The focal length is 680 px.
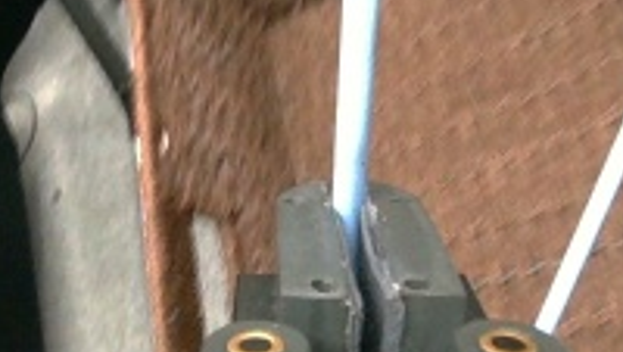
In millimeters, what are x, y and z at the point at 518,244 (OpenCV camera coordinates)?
(87, 29, 291)

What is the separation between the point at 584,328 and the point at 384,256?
0.698ft

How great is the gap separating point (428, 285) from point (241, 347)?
0.02m

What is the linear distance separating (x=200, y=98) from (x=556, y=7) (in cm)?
16.5

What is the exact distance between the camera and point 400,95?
1.107 feet

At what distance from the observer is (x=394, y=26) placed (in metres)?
0.35

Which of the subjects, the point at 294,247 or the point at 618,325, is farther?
the point at 618,325

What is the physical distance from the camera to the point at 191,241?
0.25m

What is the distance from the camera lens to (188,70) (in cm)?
29.1

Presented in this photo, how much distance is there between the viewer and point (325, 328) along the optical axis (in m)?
0.08

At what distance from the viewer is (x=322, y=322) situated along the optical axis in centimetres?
7.9

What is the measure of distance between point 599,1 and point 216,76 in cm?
17.2

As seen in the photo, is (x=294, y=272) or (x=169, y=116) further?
(x=169, y=116)

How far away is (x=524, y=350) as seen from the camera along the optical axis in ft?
0.24

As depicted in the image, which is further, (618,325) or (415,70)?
(415,70)

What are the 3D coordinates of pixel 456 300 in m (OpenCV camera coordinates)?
(0.016, 0.014, 0.078)

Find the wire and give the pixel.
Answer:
[359, 119]

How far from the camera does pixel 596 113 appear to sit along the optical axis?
0.29 metres
